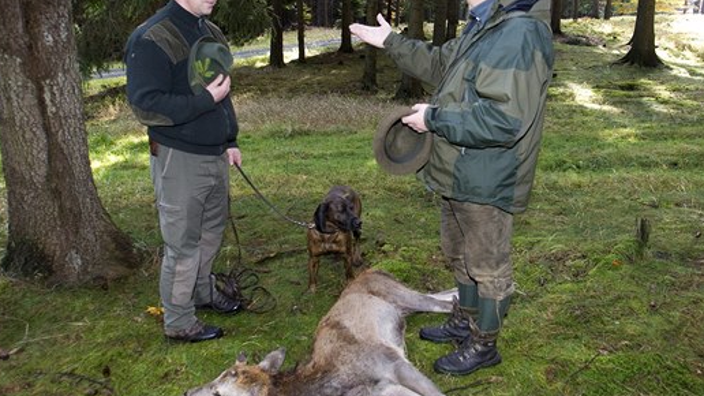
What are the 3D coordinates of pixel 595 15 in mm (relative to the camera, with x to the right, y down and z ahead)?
(18929, -14157, 43603)

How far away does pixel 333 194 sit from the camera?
18.3 ft

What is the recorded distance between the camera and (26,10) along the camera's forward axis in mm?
4697

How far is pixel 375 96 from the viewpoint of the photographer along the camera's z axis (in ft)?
61.6

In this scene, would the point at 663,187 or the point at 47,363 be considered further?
the point at 663,187

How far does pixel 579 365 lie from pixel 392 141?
2069mm

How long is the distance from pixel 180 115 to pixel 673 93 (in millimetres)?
15900

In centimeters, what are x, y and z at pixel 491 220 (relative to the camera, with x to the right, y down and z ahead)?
(89, 14, 363)

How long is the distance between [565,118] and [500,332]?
10.2 meters

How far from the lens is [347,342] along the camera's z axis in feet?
13.3

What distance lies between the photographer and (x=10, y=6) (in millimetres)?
4664

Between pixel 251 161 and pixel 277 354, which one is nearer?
pixel 277 354

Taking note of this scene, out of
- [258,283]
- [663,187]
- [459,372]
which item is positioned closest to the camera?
[459,372]

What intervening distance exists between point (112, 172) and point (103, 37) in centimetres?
536

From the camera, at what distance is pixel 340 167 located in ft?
31.9

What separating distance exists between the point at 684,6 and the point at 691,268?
8151cm

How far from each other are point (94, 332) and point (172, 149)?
5.95ft

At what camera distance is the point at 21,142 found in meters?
4.97

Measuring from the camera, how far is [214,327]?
15.5 feet

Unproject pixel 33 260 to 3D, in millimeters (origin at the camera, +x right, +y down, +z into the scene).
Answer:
(-2907, 565, 5291)

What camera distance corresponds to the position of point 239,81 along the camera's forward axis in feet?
77.4

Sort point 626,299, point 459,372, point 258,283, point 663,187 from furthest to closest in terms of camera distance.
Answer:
point 663,187 → point 258,283 → point 626,299 → point 459,372

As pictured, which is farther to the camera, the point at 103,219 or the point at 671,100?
the point at 671,100
